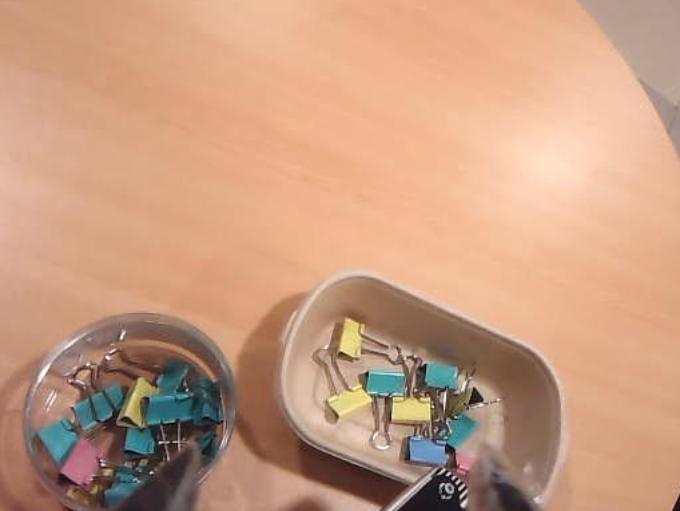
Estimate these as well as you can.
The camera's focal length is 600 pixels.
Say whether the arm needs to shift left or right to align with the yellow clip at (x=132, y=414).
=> left
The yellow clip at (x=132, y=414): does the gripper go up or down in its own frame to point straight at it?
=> down
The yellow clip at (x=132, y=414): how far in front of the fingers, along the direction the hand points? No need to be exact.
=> 17 centimeters
